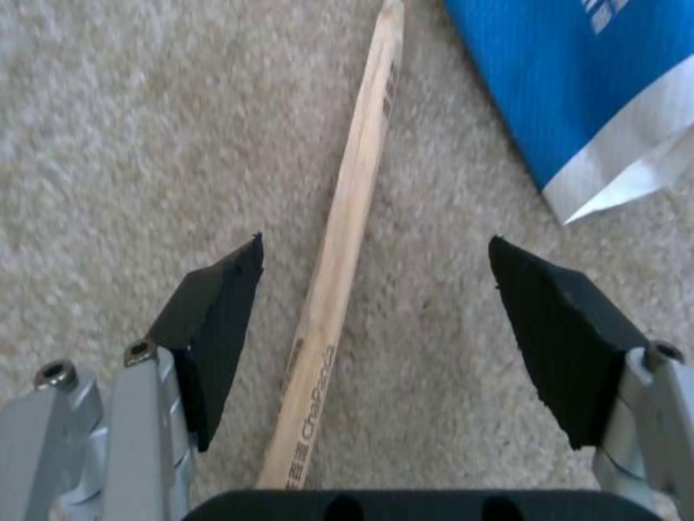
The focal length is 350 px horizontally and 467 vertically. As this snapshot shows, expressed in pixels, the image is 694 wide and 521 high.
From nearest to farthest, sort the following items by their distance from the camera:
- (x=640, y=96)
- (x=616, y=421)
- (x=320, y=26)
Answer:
(x=616, y=421) → (x=640, y=96) → (x=320, y=26)

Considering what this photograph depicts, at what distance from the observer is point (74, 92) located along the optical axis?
0.136 m

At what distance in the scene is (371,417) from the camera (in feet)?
0.418

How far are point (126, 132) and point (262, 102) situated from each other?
5.3cm

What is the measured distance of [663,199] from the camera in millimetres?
173

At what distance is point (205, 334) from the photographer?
3.43 inches

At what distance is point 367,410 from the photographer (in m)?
0.128

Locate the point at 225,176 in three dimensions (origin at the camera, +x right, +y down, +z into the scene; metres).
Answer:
(-0.048, -0.025, 0.138)

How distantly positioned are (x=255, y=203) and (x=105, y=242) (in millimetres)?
53

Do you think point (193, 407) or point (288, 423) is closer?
point (193, 407)

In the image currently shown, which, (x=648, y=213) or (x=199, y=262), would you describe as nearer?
(x=199, y=262)

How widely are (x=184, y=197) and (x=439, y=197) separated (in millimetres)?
104

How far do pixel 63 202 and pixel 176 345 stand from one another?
83 mm

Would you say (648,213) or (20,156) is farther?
(648,213)

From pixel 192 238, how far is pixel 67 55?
0.078m

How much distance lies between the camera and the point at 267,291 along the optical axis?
0.131m

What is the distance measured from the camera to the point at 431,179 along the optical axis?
15.4 centimetres

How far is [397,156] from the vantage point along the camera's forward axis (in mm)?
154

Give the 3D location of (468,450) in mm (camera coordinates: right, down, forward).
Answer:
(45, 54, 131)

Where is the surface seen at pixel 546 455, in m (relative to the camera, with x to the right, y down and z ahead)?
(0.077, 0.057, 0.135)

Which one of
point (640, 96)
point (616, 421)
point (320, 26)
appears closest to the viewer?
point (616, 421)

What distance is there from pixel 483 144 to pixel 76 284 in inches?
6.66

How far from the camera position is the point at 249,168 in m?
0.141
